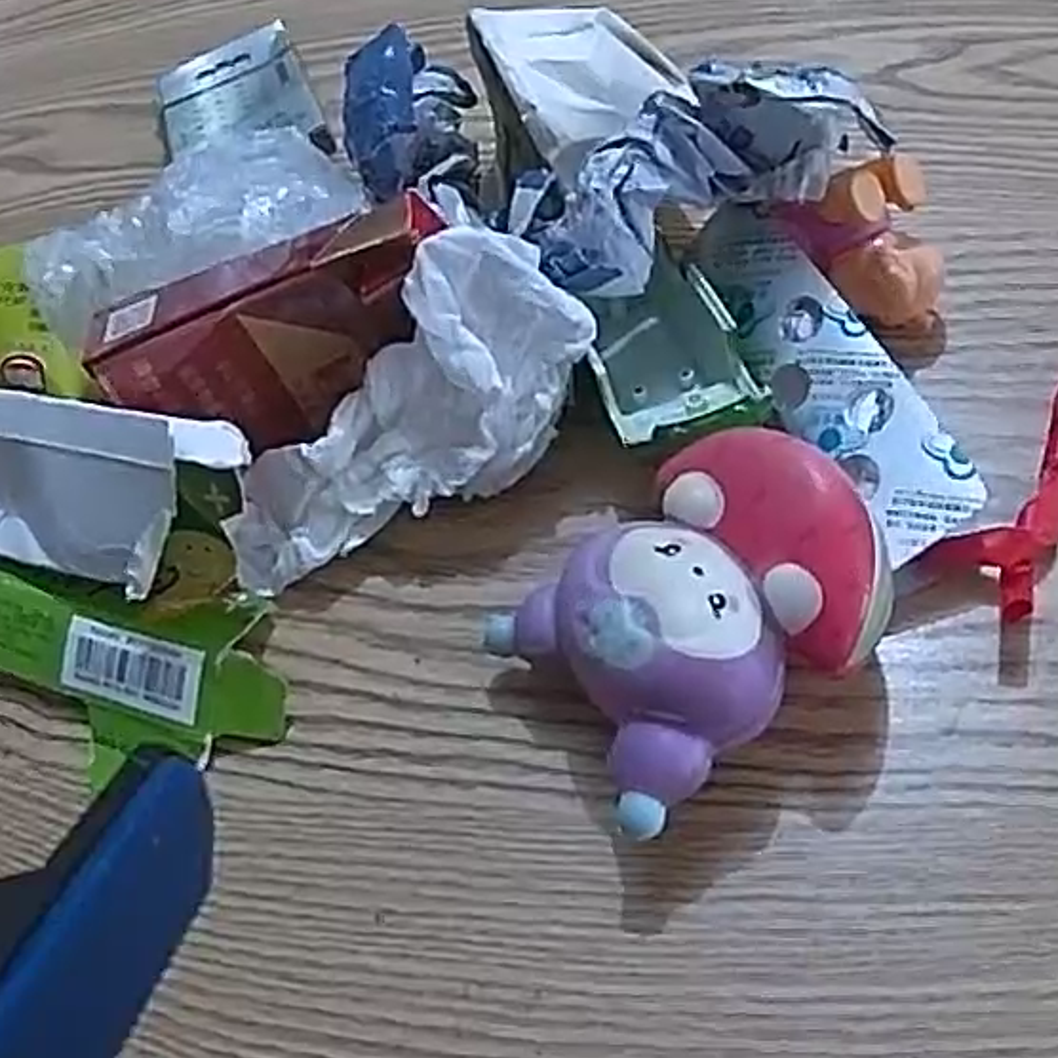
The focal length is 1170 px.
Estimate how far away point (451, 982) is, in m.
0.206
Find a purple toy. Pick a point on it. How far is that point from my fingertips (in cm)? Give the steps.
Where the fingertips would meet: pixel (699, 749), depth ≈ 12.9 cm
Purple toy: pixel (659, 626), depth ≈ 21.1 cm
Ahead = object depth - fingertip depth = 21.1 - 12.9 = 8.2 cm
Right of the fingertips ≈ -0.7 cm
Down from the fingertips ≈ 0.0 cm
Distance = √(ahead² + right² + down²) = √(8.2² + (-0.7)² + 0.0²) = 8.2 cm
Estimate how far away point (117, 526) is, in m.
0.242
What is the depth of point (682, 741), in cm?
20.7
